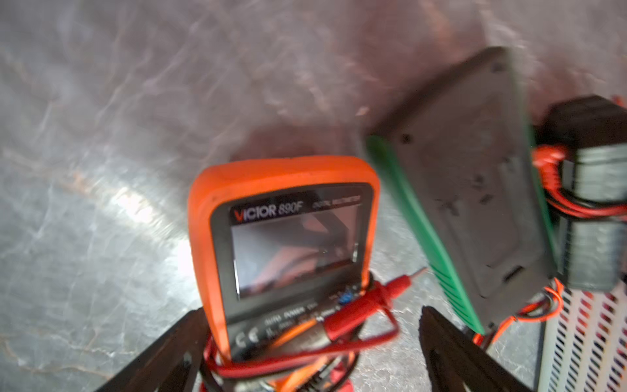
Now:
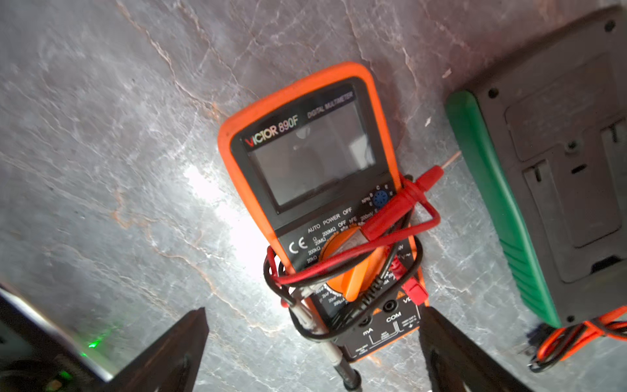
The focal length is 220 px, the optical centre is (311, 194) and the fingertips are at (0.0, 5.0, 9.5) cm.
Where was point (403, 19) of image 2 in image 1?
[308, 56]
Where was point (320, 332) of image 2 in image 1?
out of view
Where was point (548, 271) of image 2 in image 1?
[471, 291]
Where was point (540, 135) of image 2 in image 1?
[451, 173]
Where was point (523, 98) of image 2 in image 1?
[434, 140]
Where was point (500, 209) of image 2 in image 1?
[425, 241]
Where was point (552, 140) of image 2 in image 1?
[461, 177]
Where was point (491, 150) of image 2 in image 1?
[411, 192]
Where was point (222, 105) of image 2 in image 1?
[89, 174]
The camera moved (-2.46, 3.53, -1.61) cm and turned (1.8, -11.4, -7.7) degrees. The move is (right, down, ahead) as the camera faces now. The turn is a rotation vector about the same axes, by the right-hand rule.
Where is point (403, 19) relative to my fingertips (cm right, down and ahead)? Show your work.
In image 1: (308, 56)
Lens distortion: small, but non-square pixels can throw off triangulation
Depth by eye ≈ 13.2 cm
Right of the camera ≈ 5.6 cm
Down from the camera ≈ -9.8 cm
Offset = (right, down, depth) - fingertips = (5.6, -9.8, 13.2) - (0.0, 5.0, 9.5) = (5.6, -14.8, 3.7) cm
Would the fingertips close on that exact spot? no
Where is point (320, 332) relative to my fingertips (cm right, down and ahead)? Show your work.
In image 1: out of view, so can't triangulate
Depth by eye ≈ 14.1 cm
Right of the camera ≈ 0.6 cm
Down from the camera ≈ 8.3 cm
Offset = (right, down, depth) - fingertips = (0.6, 8.3, 14.1) - (0.0, 5.0, 9.5) = (0.6, 3.3, 4.6) cm
Would the fingertips close on that exact spot? no
